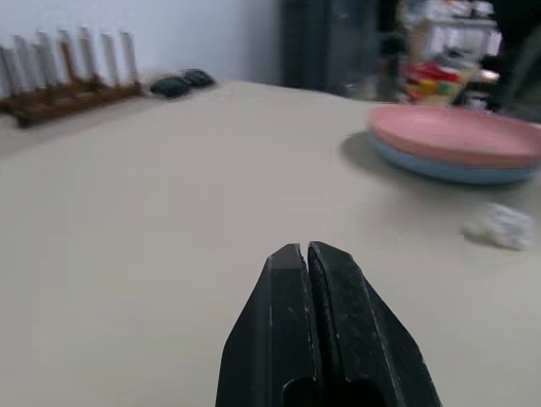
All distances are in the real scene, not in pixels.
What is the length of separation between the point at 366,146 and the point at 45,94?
1.595 ft

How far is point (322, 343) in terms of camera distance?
65mm

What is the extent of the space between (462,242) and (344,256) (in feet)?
0.811

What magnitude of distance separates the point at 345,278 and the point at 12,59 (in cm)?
68.2

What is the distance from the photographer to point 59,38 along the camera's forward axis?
2.099ft

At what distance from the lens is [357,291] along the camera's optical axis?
72 millimetres

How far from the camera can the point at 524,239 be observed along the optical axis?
11.46 inches

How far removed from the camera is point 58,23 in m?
0.632

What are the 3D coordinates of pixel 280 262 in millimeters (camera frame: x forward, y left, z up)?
(82, -2, -12)

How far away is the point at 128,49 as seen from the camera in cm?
73.2

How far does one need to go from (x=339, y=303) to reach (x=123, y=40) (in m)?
0.780

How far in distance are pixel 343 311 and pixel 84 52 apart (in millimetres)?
740

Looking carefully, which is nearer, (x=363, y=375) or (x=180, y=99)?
(x=363, y=375)

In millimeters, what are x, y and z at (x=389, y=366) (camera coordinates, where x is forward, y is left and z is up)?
(59, -18, -24)

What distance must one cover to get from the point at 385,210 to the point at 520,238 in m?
0.099

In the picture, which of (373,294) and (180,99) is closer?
(373,294)

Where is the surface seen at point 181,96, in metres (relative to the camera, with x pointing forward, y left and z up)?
(0.659, 0.143, 0.172)

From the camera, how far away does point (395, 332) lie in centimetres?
6.7

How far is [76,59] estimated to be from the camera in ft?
2.209

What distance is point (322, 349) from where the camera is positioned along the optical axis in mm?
65
